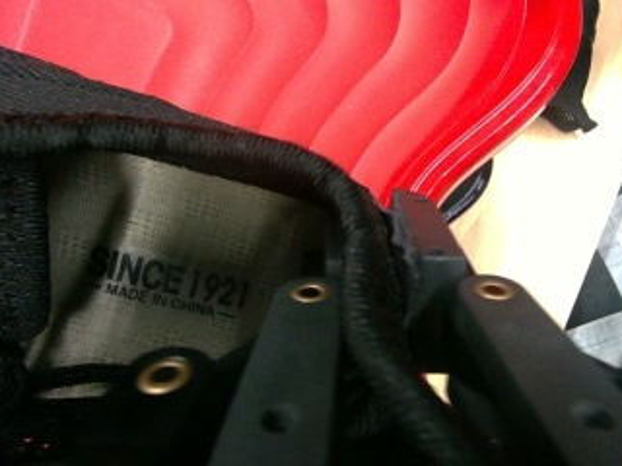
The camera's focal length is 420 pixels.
Please estimate how far the spot at (278, 72) lies from the spot at (580, 99).
A. 15.1 in
B. 7.0 in
Answer: A.
Say which is more distant from the camera: the spot at (554, 24) or the spot at (449, 280).
A. the spot at (554, 24)
B. the spot at (449, 280)
Answer: A.
is the spot at (564, 344) closer than 3.6 in to the camera
A. No
B. Yes
Answer: B.
At what distance from the camera does the spot at (86, 301) appear?
A. 10.1 in
B. 19.8 in
C. 38.5 in
D. 5.2 in
Answer: D.
In this picture, how far from the camera is the spot at (438, 299)?
A. 6.5 in
B. 3.3 in
Answer: B.
The spot at (580, 99) vs the spot at (278, 72), which is nearer the lens?
A. the spot at (580, 99)
B. the spot at (278, 72)
Answer: B.
